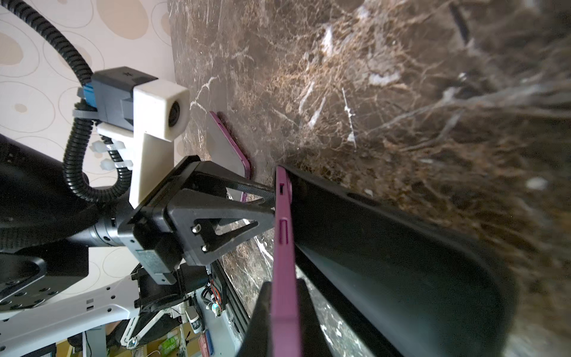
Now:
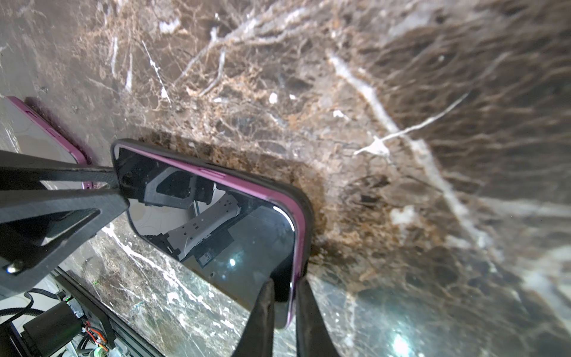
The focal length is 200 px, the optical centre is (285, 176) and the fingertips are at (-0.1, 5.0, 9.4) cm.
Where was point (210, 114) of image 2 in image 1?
[408, 171]
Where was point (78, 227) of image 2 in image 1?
[242, 230]
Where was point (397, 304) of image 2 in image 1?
out of view
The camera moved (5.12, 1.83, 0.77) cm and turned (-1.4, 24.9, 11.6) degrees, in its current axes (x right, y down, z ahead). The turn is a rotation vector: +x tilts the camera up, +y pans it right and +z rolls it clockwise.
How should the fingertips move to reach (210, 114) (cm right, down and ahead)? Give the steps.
Same point in image 1: (408, 171)
Lens distortion: small
Without the rotation = (408, 171) rotated by (1.4, -24.9, -11.6) degrees = (306, 154)
Shift in x = 306 − 210 = 96 px
Pixels from centre = 306 − 285 = 21 px
Depth = (focal length × move right − pixels from centre × move ahead) ÷ shift = (200 × 5.12 − 21 × 0.77) ÷ 96 = (1024 − 16.17) ÷ 96 = 1007.83 ÷ 96 = 10.5 cm
Right of the camera = (x − centre x) × depth ÷ focal length = (210 − 285) × 10.5 ÷ 200 = -3.9 cm
Down from the camera = (y − centre y) × depth ÷ focal length = (114 − 176) × 10.5 ÷ 200 = -3.3 cm
Offset = (right, down, depth) − fingertips = (-3.9, -3.3, 10.5) − (-0.1, 5.0, 9.4) = (-3.8, -8.3, 1.1) cm
Would closing now pinch that exact spot? no
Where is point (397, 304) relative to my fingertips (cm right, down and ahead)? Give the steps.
Same point in image 1: out of view, so can't triangulate
Depth ≈ 8.6 cm
Right of the camera ≈ 4.8 cm
Down from the camera ≈ 5.2 cm
Offset = (right, down, depth) − fingertips = (4.8, 5.2, 8.6) − (-0.1, 5.0, 9.4) = (4.9, 0.2, -0.8) cm
Would closing now pinch that exact spot? maybe
